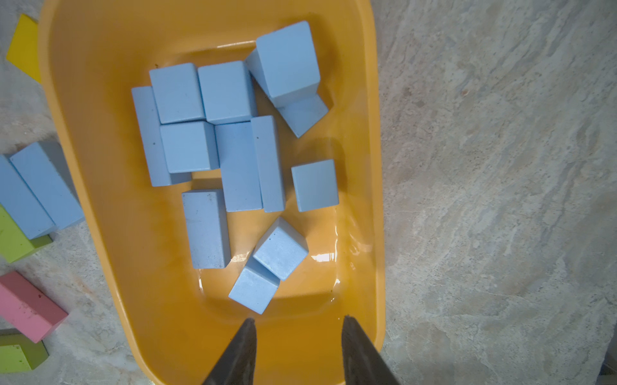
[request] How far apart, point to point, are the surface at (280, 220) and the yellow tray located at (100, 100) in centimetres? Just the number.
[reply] 13.3
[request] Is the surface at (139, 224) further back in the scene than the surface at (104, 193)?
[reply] yes
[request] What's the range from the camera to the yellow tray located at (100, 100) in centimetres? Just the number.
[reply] 13.0
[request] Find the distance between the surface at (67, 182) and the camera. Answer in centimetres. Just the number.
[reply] 17.4
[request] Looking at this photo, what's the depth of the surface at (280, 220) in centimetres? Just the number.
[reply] 17.4
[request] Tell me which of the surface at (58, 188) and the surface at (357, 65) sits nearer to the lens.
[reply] surface at (357, 65)
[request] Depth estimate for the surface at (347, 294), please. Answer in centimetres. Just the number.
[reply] 18.9
